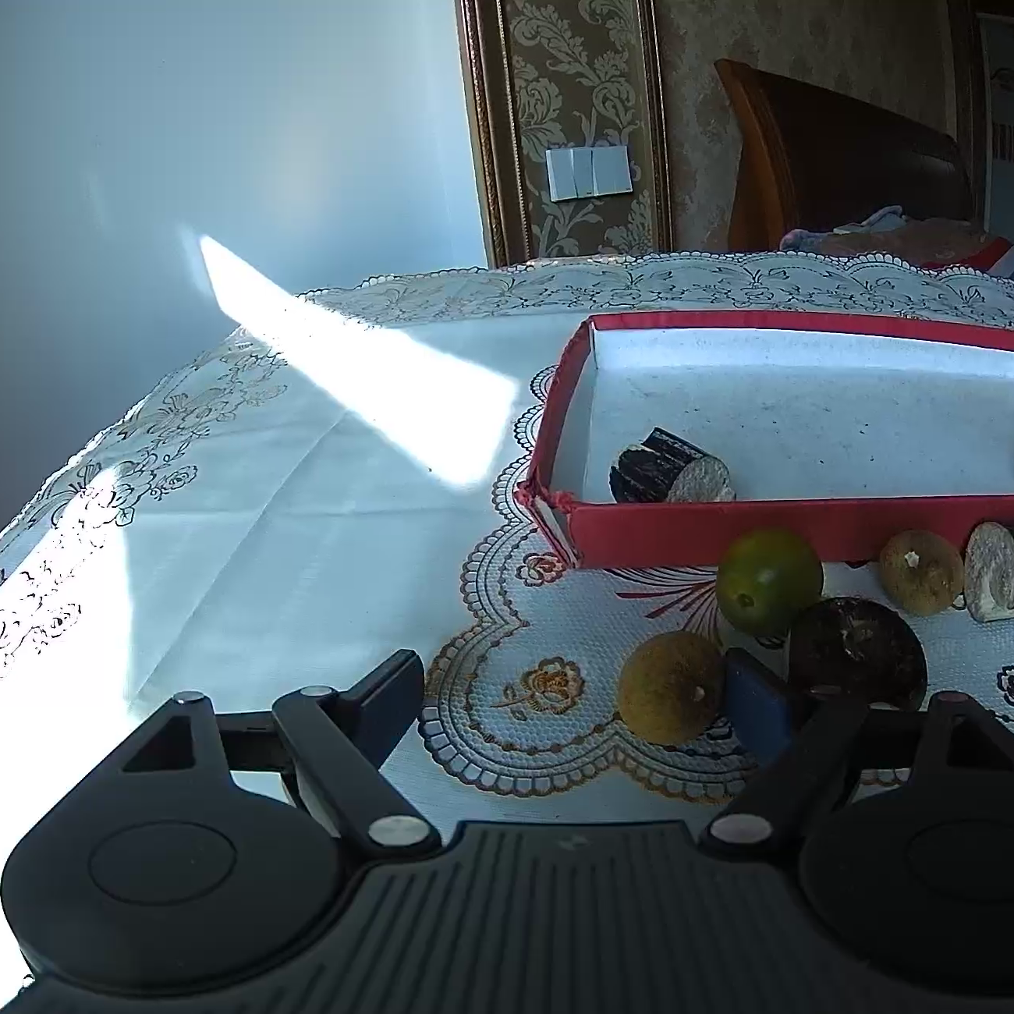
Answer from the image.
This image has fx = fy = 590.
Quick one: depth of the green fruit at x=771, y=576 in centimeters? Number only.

15.8

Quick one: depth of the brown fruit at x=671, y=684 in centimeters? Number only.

13.7

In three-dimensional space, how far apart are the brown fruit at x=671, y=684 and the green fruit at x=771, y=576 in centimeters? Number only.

4.5

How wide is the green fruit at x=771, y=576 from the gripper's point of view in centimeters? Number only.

3.3

